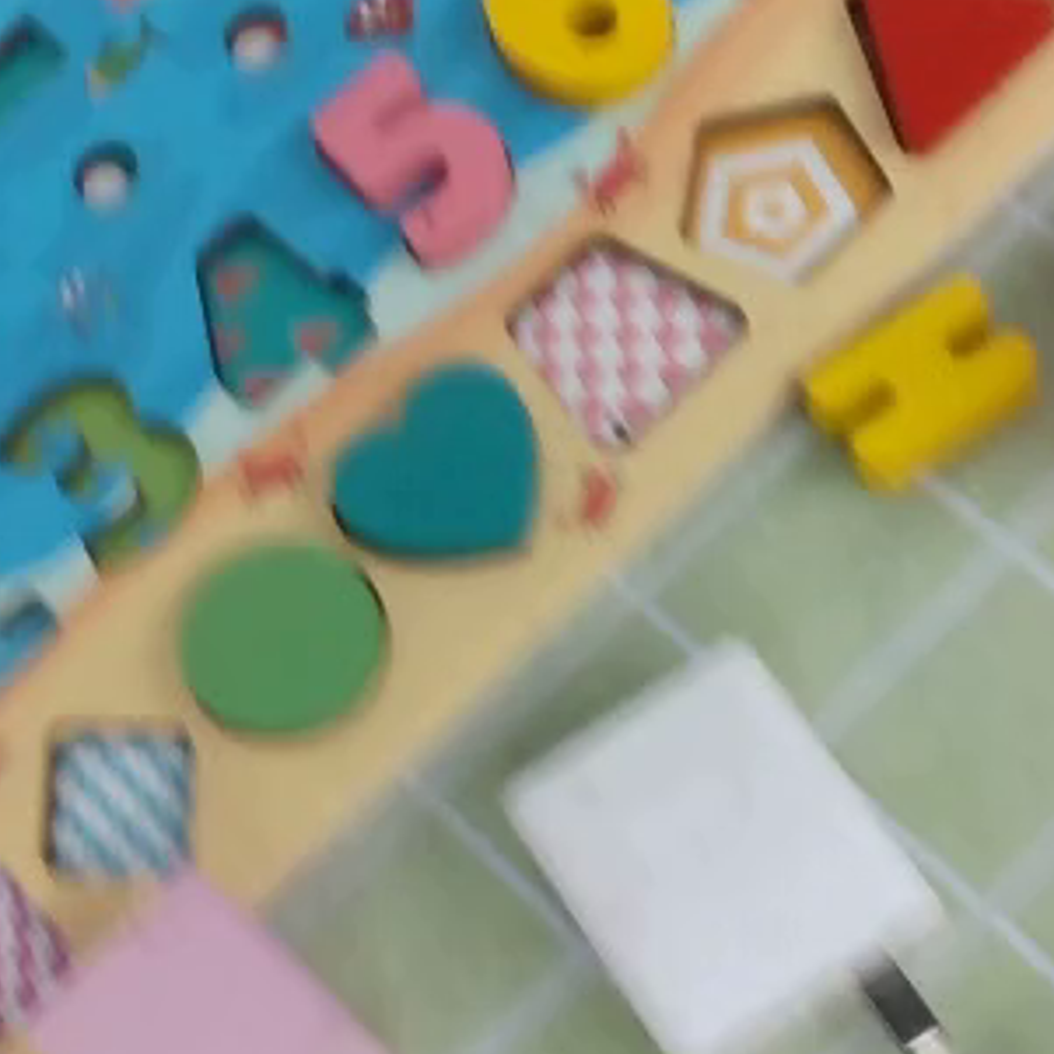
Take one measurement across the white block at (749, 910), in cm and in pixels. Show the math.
Actual span ≈ 4.6 cm
Edge pixels: (625, 994), (885, 821)
Span in the image = √((885 - 625)² + (994 - 821)²) = 312 px
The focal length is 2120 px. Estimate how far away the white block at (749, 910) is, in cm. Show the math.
Depth = focal length × actual span / span in the image = 2120 × 4.6 / 312 = 31.3 cm
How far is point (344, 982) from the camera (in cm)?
34.9
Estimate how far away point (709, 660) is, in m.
0.324
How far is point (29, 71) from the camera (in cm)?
42.6
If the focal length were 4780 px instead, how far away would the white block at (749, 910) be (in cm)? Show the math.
Depth = focal length × actual span / span in the image = 4780 × 4.6 / 312 = 70.5 cm
